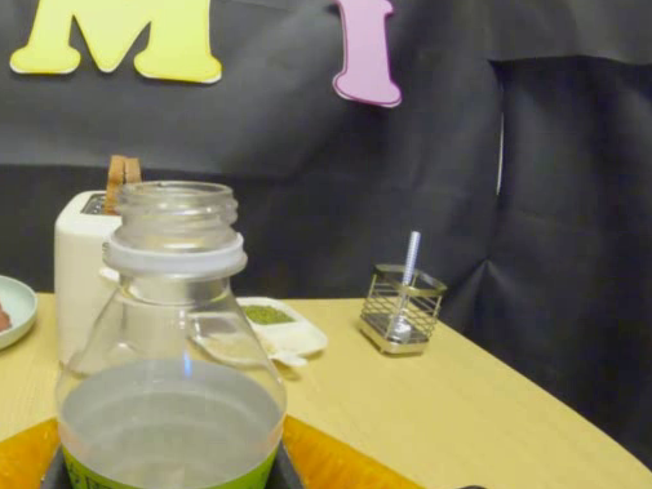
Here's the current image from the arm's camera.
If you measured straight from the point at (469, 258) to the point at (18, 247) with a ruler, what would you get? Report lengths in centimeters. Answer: Around 92.0 cm.
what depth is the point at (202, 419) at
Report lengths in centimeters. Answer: Around 8.2 cm.
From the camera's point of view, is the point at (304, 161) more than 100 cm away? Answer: No.
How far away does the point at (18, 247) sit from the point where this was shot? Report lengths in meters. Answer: Around 0.477 m.
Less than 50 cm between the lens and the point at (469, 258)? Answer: No.
